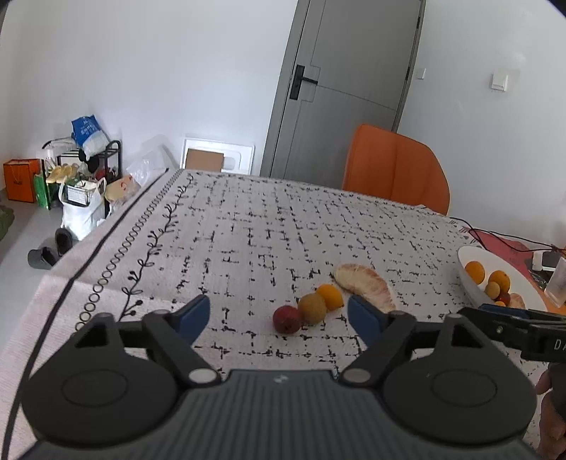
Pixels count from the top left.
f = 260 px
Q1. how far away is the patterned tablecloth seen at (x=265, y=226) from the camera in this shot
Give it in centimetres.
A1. 35.5 centimetres.

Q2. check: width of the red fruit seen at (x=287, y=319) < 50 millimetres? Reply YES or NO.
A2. YES.

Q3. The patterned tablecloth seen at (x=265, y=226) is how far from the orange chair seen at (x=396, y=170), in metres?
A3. 0.700 metres.

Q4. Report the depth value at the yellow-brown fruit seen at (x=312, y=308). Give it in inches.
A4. 8.7 inches.

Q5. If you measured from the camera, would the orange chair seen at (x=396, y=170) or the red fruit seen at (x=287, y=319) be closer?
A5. The red fruit.

